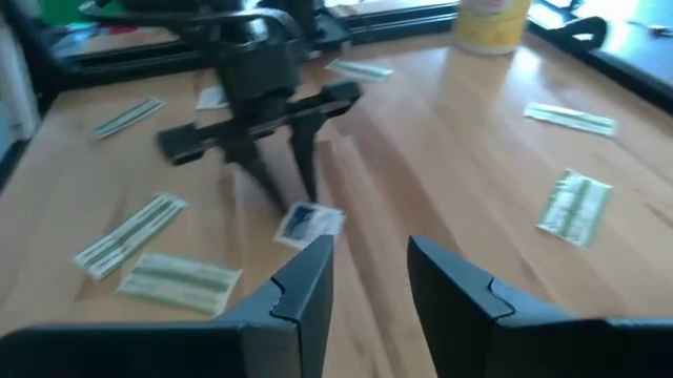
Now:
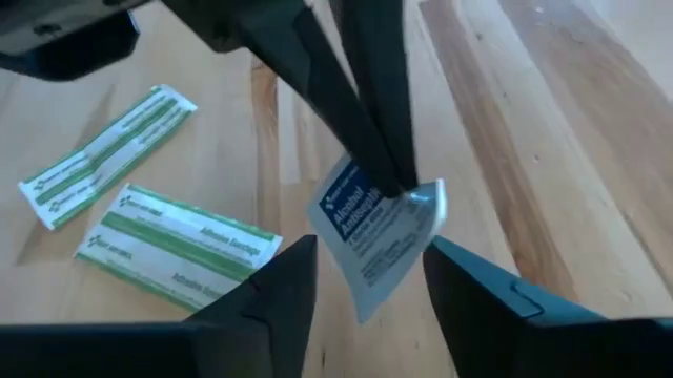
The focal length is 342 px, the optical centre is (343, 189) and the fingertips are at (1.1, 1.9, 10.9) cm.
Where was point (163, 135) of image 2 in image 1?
[166, 221]
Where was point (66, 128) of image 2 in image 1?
[96, 221]
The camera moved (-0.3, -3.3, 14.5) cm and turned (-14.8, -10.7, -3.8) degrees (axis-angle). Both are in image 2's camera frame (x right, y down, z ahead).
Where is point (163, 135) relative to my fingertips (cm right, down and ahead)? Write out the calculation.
Same point in image 1: (166, 221)
Lens distortion: small
Without the rotation = (166, 221) rotated by (14.8, 10.7, 3.8) degrees = (240, 124)
Disparity in x = 240 - 163 = 77 px
Pixels from centre = 240 - 343 = -103 px
Depth = (focal length · move right - pixels from centre · move ahead) / disparity = (342 · (-0.3) - (-103) · 14.5) / 77 = (-102.6 - (-1493.5)) / 77 = 1390.9 / 77 = 18.1 cm
Right of the camera = (x - centre x) · depth / focal length = (163 - 343) · 18.1 / 342 = -9.5 cm
Down from the camera = (y - centre y) · depth / focal length = (135 - 189) · 18.1 / 342 = -2.9 cm
From the fingertips = (right, down, depth) - fingertips = (-9.5, -2.9, 18.1) - (1.1, 1.9, 10.9) = (-10.6, -4.8, 7.2) cm
If I closed now, would that point be between the fingertips? no
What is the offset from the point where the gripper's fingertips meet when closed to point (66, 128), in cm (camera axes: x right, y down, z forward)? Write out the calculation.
Same point in image 1: (96, 221)
Lens distortion: small
Without the rotation = (96, 221) rotated by (14.8, 10.7, 3.8) degrees = (181, 120)
Disparity in x = 181 - 66 = 115 px
Pixels from centre = 181 - 343 = -162 px
Depth = (focal length · move right - pixels from centre · move ahead) / disparity = (342 · (-0.3) - (-162) · 14.5) / 115 = (-102.6 - (-2349)) / 115 = 2246.4 / 115 = 19.5 cm
Right of the camera ≈ -16.0 cm
Down from the camera ≈ -3.6 cm
From the fingertips = (right, down, depth) - fingertips = (-16.0, -3.6, 19.5) - (1.1, 1.9, 10.9) = (-17.1, -5.5, 8.6) cm
If I closed now, would that point be between the fingertips? no
